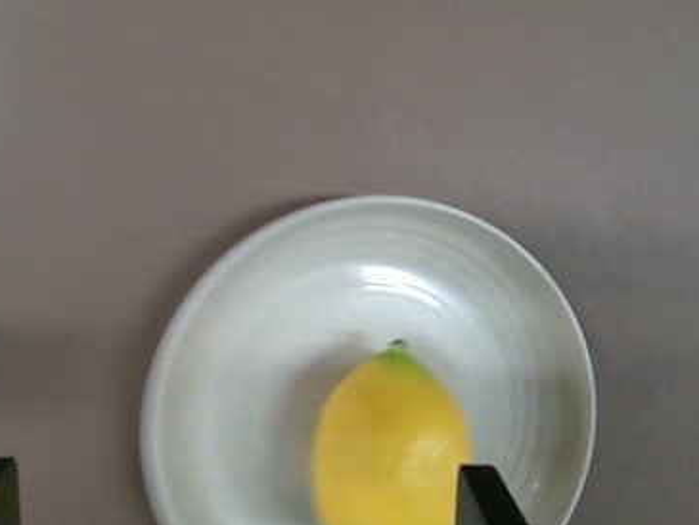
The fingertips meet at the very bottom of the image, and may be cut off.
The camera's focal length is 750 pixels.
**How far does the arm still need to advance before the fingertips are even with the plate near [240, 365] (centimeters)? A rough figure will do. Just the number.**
15

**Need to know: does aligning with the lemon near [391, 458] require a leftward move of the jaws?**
no

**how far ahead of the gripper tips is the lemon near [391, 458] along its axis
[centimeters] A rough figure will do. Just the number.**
11

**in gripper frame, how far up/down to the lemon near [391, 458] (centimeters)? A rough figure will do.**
down 4

